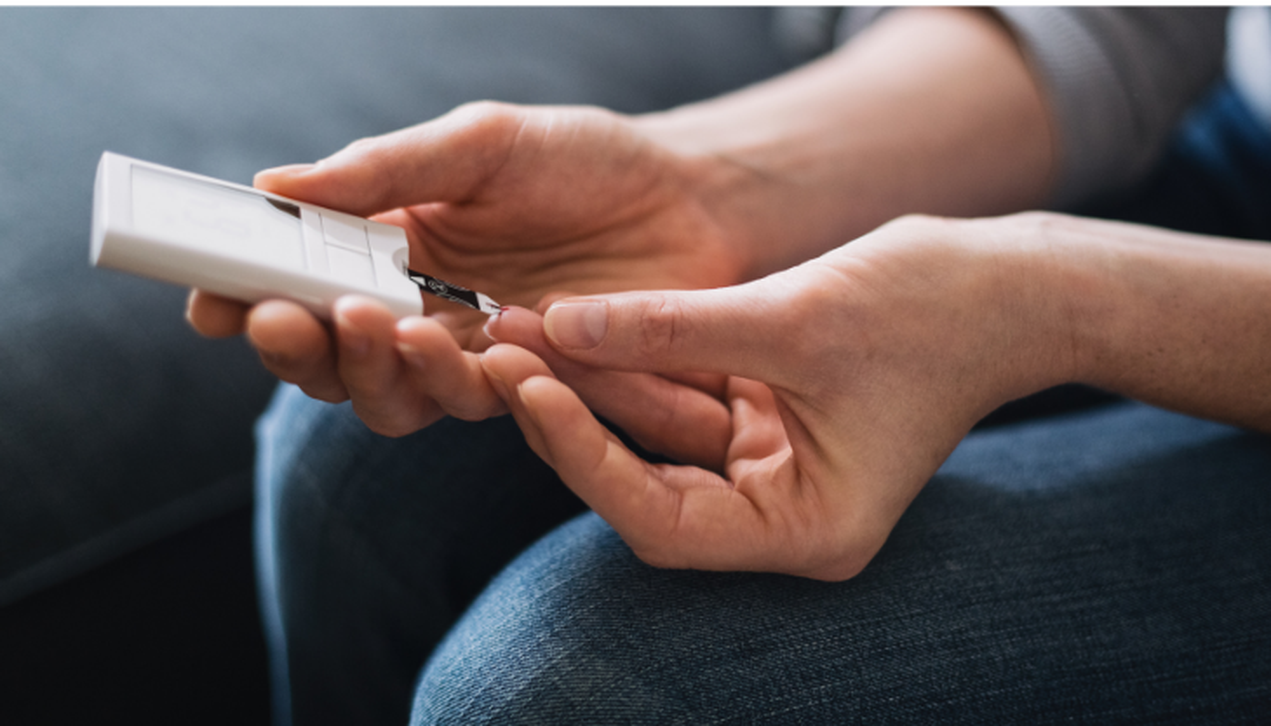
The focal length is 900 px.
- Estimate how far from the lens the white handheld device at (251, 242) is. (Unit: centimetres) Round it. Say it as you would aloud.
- twenty-three centimetres
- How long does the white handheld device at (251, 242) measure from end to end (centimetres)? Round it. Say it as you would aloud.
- eleven centimetres
